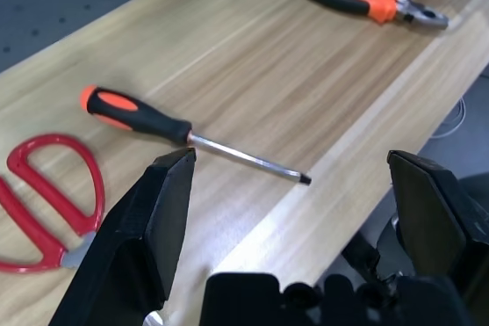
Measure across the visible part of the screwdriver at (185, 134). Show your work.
Physical size ≈ 18.0 cm
Endpoints: (80, 95), (310, 181)
Size in pixels = √((310 - 80)² + (181 - 95)²) = 246 px
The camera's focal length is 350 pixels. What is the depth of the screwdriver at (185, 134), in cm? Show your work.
Depth = focal length × physical size / size in pixels = 350 × 18.0 / 246 = 25.6 cm
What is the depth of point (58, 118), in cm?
26.5
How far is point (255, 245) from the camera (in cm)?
22.9
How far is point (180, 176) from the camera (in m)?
0.111
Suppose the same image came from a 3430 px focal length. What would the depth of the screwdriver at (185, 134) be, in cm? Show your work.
Depth = focal length × physical size / size in pixels = 3430 × 18.0 / 246 = 251.0 cm
